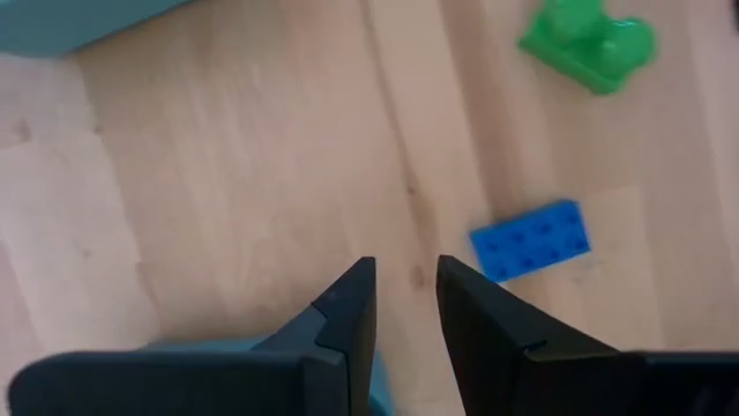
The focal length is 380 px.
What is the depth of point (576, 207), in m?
0.22
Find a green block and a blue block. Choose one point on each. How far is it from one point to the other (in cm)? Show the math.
Green block: at (587, 42), depth ≈ 20.3 cm
Blue block: at (530, 240), depth ≈ 22.2 cm
Offset across the image ≈ 11.3 cm
Depth offset = 22.2 - 20.3 = 1.9 cm
Total distance = √(offset across the image² + depth offset²) = √(11.3² + 1.9²) = 11.5 cm
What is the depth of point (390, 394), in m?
0.26
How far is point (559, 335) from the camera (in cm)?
6.1
